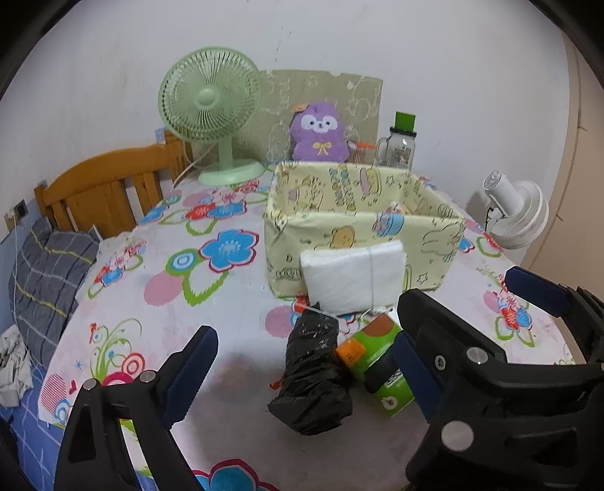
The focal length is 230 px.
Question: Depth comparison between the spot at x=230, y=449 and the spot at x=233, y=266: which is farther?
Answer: the spot at x=233, y=266

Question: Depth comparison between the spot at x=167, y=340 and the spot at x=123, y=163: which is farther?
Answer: the spot at x=123, y=163

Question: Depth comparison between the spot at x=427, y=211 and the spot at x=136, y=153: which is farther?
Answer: the spot at x=136, y=153

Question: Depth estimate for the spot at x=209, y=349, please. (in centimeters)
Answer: ~10.3 cm

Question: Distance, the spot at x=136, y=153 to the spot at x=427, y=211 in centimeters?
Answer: ~80.1 cm

